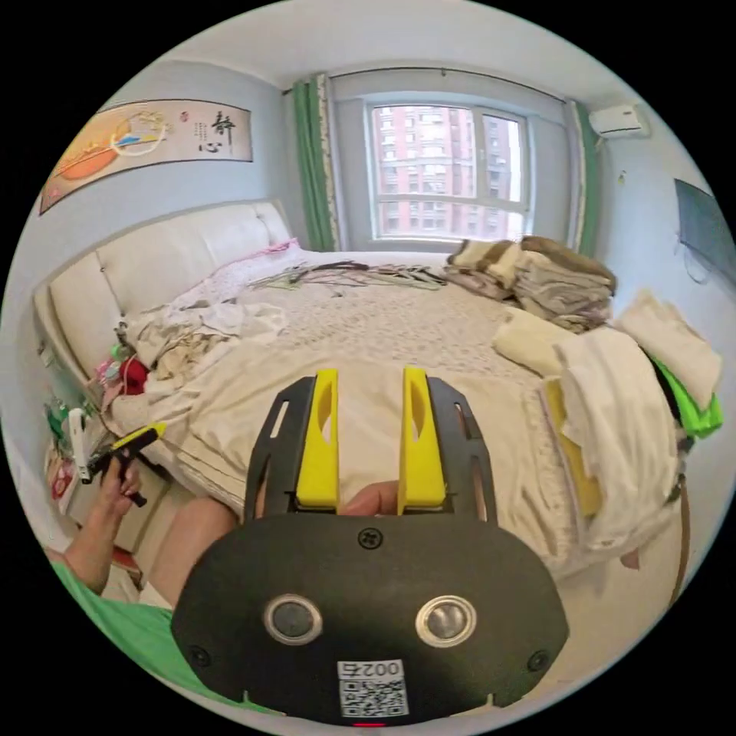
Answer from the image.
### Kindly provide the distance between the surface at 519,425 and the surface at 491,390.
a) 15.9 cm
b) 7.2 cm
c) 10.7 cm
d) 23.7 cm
c

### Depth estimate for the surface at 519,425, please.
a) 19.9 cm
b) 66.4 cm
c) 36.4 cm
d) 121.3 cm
c

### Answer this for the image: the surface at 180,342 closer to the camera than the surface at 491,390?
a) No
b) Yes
a

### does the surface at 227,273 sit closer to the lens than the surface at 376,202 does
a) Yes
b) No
a

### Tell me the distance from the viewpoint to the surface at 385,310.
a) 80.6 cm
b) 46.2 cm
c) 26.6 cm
a

